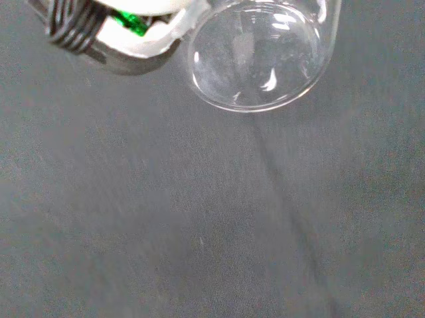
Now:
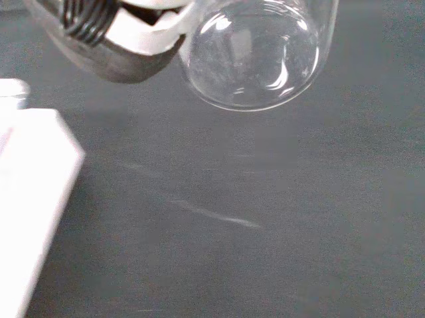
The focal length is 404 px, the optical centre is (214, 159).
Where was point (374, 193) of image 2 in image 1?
[37, 162]
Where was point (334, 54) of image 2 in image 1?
[22, 22]
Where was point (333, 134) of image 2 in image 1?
[4, 107]
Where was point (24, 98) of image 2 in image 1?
out of view
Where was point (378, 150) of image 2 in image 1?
[51, 113]
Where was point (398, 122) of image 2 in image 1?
[76, 79]
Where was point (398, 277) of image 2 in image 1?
[45, 249]
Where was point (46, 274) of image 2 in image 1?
out of view
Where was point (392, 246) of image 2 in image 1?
[46, 215]
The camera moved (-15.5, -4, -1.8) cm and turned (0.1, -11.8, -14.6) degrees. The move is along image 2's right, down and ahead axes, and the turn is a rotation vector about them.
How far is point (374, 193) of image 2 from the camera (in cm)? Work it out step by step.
Same point in image 1: (37, 162)
Lens distortion: small
Corrected for the turn = (37, 162) rotated by (-0.1, 11.8, 14.6) degrees = (133, 131)
Disparity in x = 133 - 374 = -241 px
Pixels from centre = 133 - 214 = -81 px
Depth = (focal length · move right - pixels from centre · move ahead) / disparity = (404 · (-15.5) - (-81) · (-1.8)) / (-241) = (-6262 - 145.8) / (-241) = -6407.8 / (-241) = 26.6 cm
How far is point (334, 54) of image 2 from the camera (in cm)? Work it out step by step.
Same point in image 1: (22, 22)
Lens distortion: small
Corrected for the turn = (22, 22) rotated by (-0.1, 11.8, 14.6) degrees = (152, 0)
Disparity in x = 152 - 334 = -182 px
Pixels from centre = 152 - 214 = -62 px
Depth = (focal length · move right - pixels from centre · move ahead) / disparity = (404 · (-15.5) - (-62) · (-1.8)) / (-182) = (-6262 - 111.6) / (-182) = -6373.6 / (-182) = 35.0 cm
